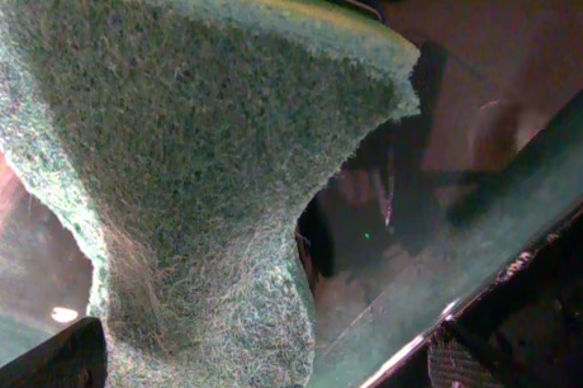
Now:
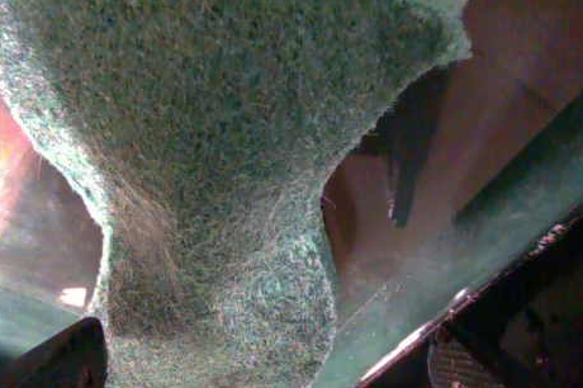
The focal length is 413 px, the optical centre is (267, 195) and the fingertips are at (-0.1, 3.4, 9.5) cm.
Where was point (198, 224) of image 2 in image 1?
[177, 263]
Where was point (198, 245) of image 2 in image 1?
[178, 282]
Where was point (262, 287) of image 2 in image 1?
[241, 316]
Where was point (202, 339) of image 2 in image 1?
[185, 369]
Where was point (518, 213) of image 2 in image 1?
[488, 241]
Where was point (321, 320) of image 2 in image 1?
[299, 345]
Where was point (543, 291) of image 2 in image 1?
[511, 316]
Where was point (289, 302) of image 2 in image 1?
[268, 329]
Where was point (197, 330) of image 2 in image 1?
[180, 360]
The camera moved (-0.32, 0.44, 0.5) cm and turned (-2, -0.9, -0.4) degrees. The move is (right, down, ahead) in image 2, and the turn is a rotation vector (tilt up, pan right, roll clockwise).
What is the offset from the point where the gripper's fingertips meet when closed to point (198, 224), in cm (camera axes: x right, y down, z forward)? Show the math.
In image 1: (177, 263)
Lens distortion: small
Without the rotation = (177, 263) rotated by (2, 0.9, 0.4) degrees = (184, 247)
Shift in y = 247 − 224 = 23 px
Pixels from centre = 247 − 195 = 52 px
Depth = (focal length × move down − pixels from centre × move ahead) / shift = (413 × 0.44 − 52 × 0.5) / 23 = (181.72 − 26) / 23 = 155.72 / 23 = 6.8 cm
Right of the camera = (x − centre x) × depth / focal length = (198 − 267) × 6.8 / 413 = -1.1 cm
Down from the camera = (y − centre y) × depth / focal length = (224 − 195) × 6.8 / 413 = 0.5 cm
Offset = (right, down, depth) − fingertips = (-1.1, 0.5, 6.8) − (-0.1, 3.4, 9.5) = (-1.0, -2.9, -2.7) cm
Would the fingertips close on that exact spot? no
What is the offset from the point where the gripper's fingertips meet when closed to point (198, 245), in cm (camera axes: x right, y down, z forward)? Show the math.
In image 1: (178, 282)
Lens distortion: small
Without the rotation = (178, 282) rotated by (2, 0.9, 0.4) degrees = (185, 266)
Shift in y = 266 − 245 = 21 px
Pixels from centre = 266 − 195 = 71 px
Depth = (focal length × move down − pixels from centre × move ahead) / shift = (413 × 0.44 − 71 × 0.5) / 21 = (181.72 − 35.5) / 21 = 146.22 / 21 = 7.0 cm
Right of the camera = (x − centre x) × depth / focal length = (198 − 267) × 7.0 / 413 = -1.2 cm
Down from the camera = (y − centre y) × depth / focal length = (245 − 195) × 7.0 / 413 = 0.8 cm
Offset = (right, down, depth) − fingertips = (-1.2, 0.8, 7.0) − (-0.1, 3.4, 9.5) = (-1.1, -2.6, -2.5) cm
Would the fingertips close on that exact spot? no
